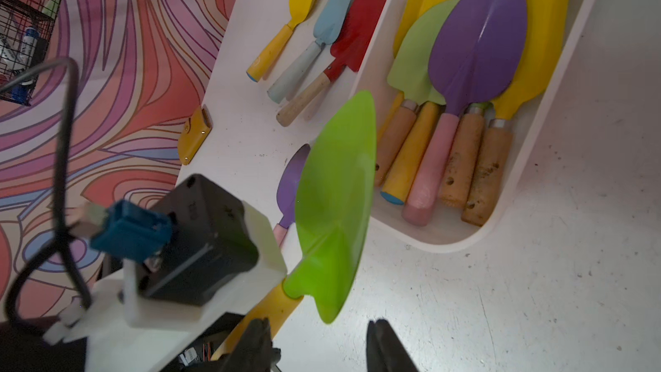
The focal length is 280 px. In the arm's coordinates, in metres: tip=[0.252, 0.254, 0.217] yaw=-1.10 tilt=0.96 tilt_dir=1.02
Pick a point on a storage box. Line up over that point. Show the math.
Storage box: at (575, 32)
Going straight down, the gripper lands at: (460, 298)
Error right in the image ≈ 0.106 m
Error up in the image ≈ 0.162 m
Image right, in the arm's axes = (cos(yaw), sin(yaw)) = (cos(-1.10), sin(-1.10)) = (0.454, -0.891)
Image up, in the arm's axes = (-sin(yaw), cos(yaw)) = (0.891, 0.454)
Move = error right × image right + error up × image up = 0.106 × (0.454, -0.891) + 0.162 × (0.891, 0.454) = (0.192, -0.021) m
New position = tip + move = (0.252, 0.254) + (0.192, -0.021) = (0.444, 0.233) m
Length of the move = √(0.192² + (-0.021)²) = 0.193 m
Lined up already (within 0.02 m)? 0.193 ≥ 0.02, so no
